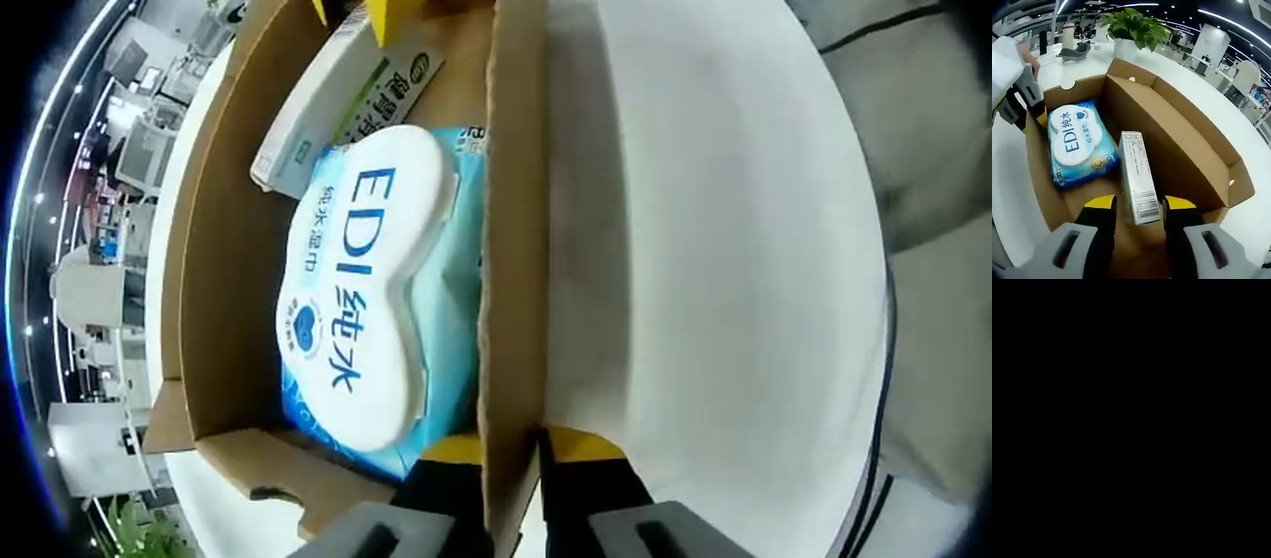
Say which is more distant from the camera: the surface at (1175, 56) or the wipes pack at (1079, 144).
the surface at (1175, 56)
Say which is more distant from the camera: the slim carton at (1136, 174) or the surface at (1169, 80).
the surface at (1169, 80)
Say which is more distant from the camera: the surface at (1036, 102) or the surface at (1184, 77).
the surface at (1184, 77)
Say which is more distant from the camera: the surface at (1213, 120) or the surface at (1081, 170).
the surface at (1213, 120)
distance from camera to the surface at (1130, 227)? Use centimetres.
14.3 cm
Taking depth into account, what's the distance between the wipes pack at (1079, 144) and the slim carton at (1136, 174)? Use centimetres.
8.0 cm
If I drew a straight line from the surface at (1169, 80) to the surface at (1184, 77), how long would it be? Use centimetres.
18.7 cm
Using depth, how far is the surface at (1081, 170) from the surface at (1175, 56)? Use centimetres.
535.6 cm
